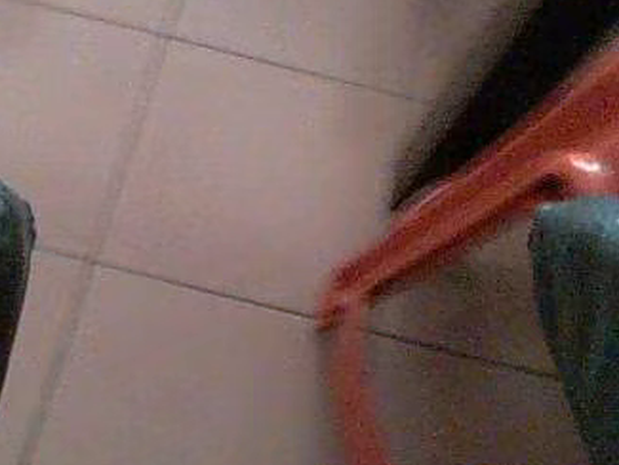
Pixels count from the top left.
Could you check if point (x=12, y=458) is closer to the camera than 40 cm?
1) No
2) Yes
1
Point (x=252, y=166) is how far from point (x=12, y=458)?
1) 65.6 cm
2) 24.3 cm
3) 39.9 cm
4) 107.7 cm
3
does the camera sit more than 50 cm from point (x=252, y=166)
1) No
2) Yes
2
Find the distance between point (x=280, y=40) and the camera.
1) 161.1 cm
2) 95.7 cm
2
Point (x=309, y=199) is less than 110 cm from camera, true?
1) Yes
2) No
1
Report the depth value at point (x=6, y=35).
1) 87.5 cm
2) 133.2 cm
3) 202.8 cm
4) 57.4 cm
1
Estimate depth: point (x=560, y=332).
1) 9.8 cm
2) 18.4 cm
1
